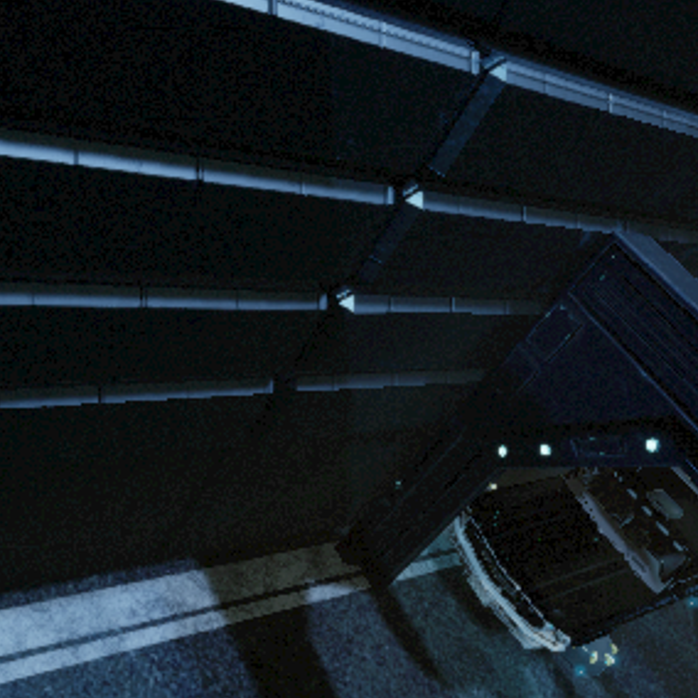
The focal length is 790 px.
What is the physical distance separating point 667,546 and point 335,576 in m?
4.62

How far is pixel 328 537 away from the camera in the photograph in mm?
9930

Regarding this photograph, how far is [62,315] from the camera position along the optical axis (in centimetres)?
459

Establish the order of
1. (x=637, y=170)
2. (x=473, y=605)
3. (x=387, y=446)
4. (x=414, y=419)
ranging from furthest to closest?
(x=473, y=605) → (x=387, y=446) → (x=414, y=419) → (x=637, y=170)

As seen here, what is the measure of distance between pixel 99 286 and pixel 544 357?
178 inches

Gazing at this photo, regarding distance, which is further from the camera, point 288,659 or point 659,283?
point 288,659

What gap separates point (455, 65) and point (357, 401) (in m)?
3.28

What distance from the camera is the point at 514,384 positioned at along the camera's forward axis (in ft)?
26.2

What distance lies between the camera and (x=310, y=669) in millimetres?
8310

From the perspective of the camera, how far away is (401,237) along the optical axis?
5842 mm

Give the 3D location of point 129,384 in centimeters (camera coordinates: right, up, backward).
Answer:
(-162, -27, -554)

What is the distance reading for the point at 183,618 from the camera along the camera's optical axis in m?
7.93

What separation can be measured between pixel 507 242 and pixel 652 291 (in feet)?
4.60

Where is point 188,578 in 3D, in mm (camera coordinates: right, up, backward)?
(-1790, -2552, -8324)

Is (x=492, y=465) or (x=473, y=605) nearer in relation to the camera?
(x=492, y=465)

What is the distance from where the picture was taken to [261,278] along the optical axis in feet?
17.6

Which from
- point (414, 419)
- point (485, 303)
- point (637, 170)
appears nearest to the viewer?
point (637, 170)

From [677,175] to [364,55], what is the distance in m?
3.81

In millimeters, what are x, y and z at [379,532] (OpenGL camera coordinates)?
(320, -2218, -9418)

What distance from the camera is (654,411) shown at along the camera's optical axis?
706 centimetres

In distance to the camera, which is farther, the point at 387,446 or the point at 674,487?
the point at 674,487

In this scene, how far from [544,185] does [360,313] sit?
1.64 meters

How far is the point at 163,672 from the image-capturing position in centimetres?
735
